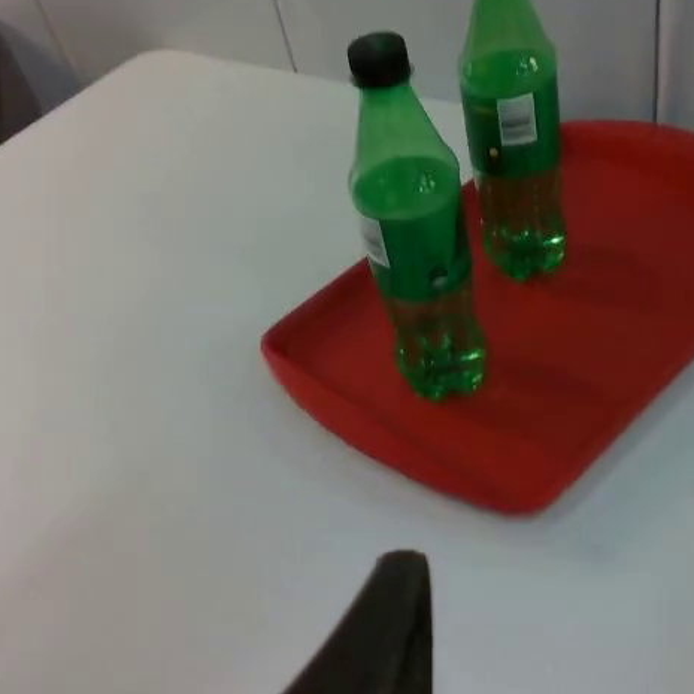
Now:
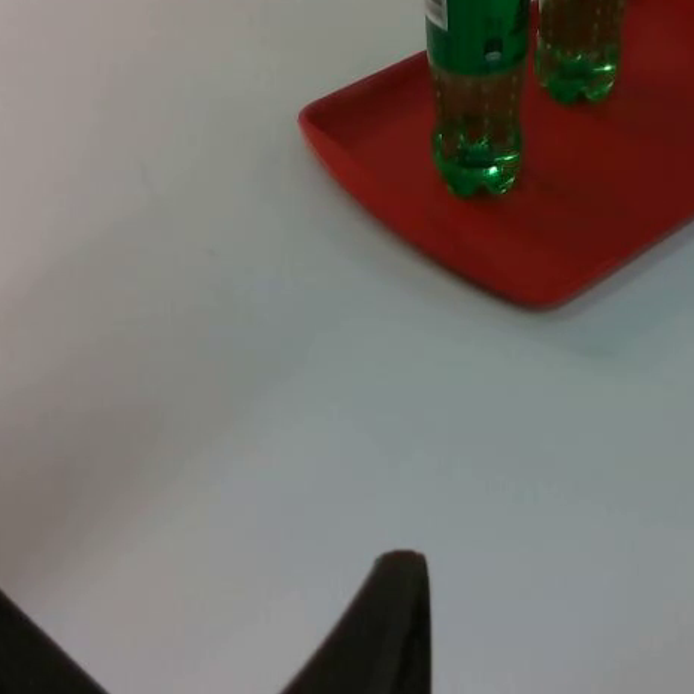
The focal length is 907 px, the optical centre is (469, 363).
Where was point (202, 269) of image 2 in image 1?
[184, 532]
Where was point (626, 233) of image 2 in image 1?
[603, 416]
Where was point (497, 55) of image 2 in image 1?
[443, 279]
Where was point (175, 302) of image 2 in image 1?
[161, 576]
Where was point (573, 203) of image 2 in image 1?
[545, 390]
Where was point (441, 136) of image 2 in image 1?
[402, 351]
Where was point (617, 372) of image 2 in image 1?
[620, 580]
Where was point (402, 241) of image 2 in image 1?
[381, 462]
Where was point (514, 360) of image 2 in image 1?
[513, 583]
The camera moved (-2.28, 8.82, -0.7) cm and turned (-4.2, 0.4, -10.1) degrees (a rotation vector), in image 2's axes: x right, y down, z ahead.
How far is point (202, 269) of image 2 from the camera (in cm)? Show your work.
Match in image 1: (184, 532)
Lens distortion: small
With the camera's turn undone = (184, 532) rotated by (4.2, -0.4, 10.1) degrees = (160, 412)
Parallax in y = 412 - 269 = 143 px
Pixels from centre = 412 - 363 = 49 px
Depth = (focal length * move down - pixels from centre * move ahead) / parallax = (907 * 8.82 - 49 * (-0.7)) / 143 = (7999.74 - (-34.3)) / 143 = 8034.04 / 143 = 56.2 cm
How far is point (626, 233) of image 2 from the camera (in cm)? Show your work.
Match in image 1: (603, 416)
Lens distortion: small
With the camera's turn undone = (603, 416) rotated by (4.2, -0.4, 10.1) degrees = (591, 372)
Parallax in y = 372 - 233 = 139 px
Pixels from centre = 372 - 363 = 9 px
Depth = (focal length * move down - pixels from centre * move ahead) / parallax = (907 * 8.82 - 9 * (-0.7)) / 139 = (7999.74 - (-6.3)) / 139 = 8006.04 / 139 = 57.6 cm
